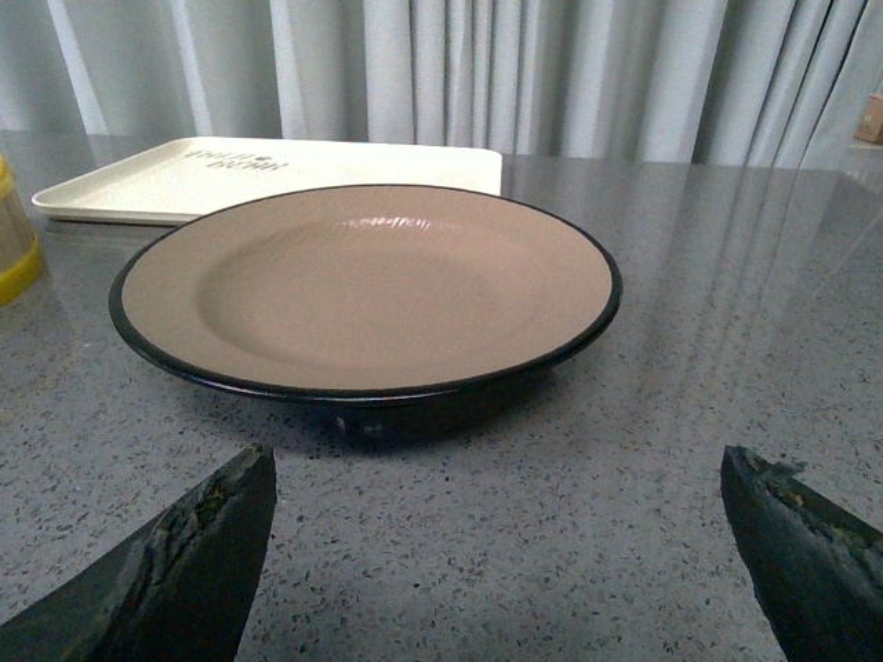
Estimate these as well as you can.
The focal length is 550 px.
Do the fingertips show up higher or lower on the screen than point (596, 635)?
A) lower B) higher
B
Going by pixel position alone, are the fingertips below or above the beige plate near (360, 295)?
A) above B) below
B
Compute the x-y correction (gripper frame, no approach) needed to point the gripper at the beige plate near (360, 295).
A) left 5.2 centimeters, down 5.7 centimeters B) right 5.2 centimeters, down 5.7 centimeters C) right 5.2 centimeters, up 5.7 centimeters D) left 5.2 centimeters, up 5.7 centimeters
A
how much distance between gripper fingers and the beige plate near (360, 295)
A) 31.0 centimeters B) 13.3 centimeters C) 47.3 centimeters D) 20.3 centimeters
D
